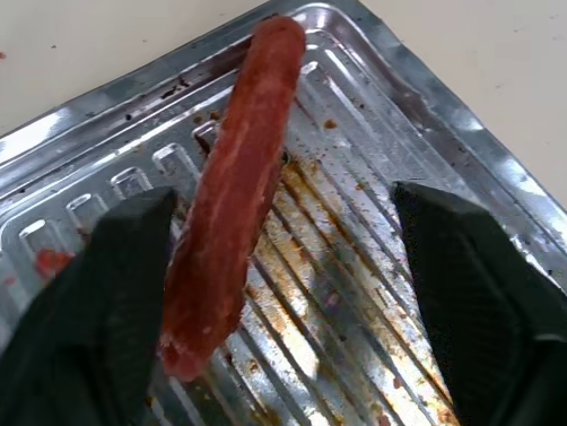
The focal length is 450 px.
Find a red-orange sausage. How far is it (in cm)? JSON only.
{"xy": [233, 196], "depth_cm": 10.8}
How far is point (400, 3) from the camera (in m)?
0.165
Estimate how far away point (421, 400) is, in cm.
11.5
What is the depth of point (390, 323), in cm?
12.2
